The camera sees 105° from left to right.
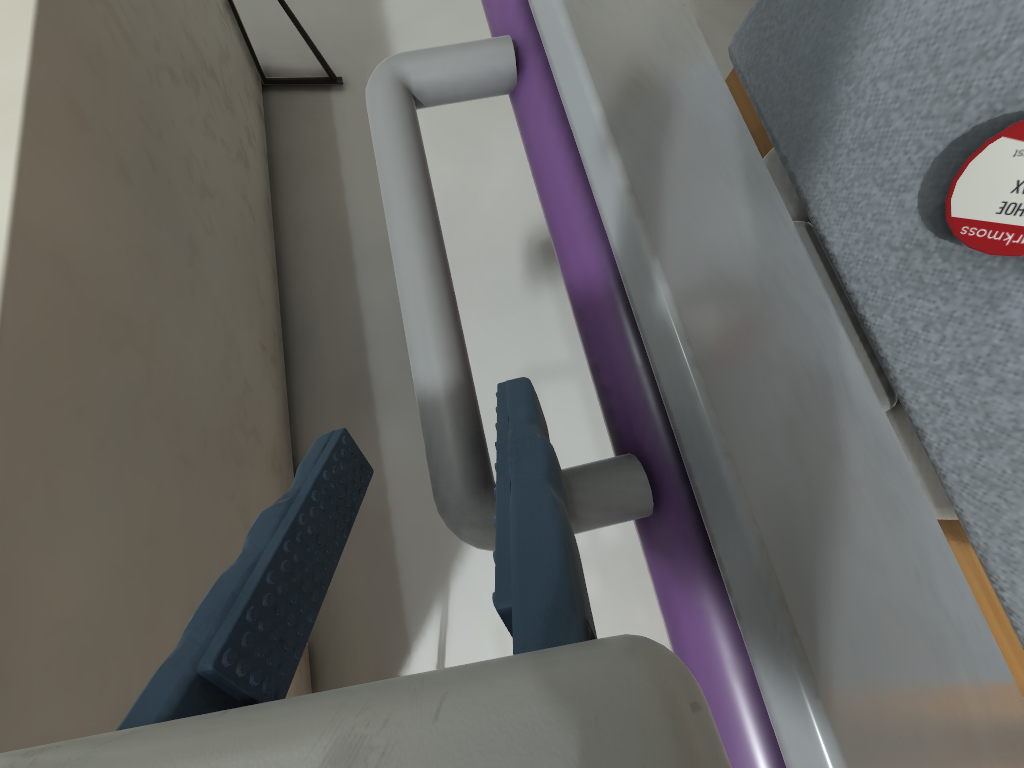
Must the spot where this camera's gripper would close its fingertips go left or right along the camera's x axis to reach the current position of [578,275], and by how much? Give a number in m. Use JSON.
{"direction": "right", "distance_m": 0.029}

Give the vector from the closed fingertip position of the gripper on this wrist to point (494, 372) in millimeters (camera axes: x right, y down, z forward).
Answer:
(-19, -23, 355)

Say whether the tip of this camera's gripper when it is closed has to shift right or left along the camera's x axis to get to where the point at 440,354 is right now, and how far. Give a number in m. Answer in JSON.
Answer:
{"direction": "left", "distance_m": 0.023}

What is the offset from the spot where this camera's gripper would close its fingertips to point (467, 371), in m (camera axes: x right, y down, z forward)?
(-0.014, -0.013, 0.008)

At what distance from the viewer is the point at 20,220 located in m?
0.16

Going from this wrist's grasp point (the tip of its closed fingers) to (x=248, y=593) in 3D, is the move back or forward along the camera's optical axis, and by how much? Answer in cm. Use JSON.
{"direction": "back", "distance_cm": 5.0}

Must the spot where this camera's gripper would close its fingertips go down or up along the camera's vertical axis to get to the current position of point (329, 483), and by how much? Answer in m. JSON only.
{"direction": "down", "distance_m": 0.022}

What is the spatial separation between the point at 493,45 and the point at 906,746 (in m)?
0.29

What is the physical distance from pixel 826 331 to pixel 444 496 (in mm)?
254

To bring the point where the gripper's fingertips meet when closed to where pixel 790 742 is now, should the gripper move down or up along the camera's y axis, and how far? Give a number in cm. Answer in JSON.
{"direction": "down", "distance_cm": 8.2}

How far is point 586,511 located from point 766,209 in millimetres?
251

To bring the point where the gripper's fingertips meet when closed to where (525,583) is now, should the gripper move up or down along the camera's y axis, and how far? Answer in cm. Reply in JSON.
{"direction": "down", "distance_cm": 2.5}

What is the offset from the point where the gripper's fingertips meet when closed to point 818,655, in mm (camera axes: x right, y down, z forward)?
(83, 63, -32)

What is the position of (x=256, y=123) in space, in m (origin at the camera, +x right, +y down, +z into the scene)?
(-0.325, -0.332, 0.507)

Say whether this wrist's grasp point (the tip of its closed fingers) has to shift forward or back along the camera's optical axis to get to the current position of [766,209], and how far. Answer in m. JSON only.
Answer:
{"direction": "forward", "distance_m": 0.126}

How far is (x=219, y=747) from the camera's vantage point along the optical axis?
5.1 cm

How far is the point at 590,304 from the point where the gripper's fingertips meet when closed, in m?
0.06

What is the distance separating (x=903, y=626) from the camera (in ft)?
0.49

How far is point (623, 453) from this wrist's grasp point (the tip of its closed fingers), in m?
0.05

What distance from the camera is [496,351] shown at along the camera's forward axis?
501 mm
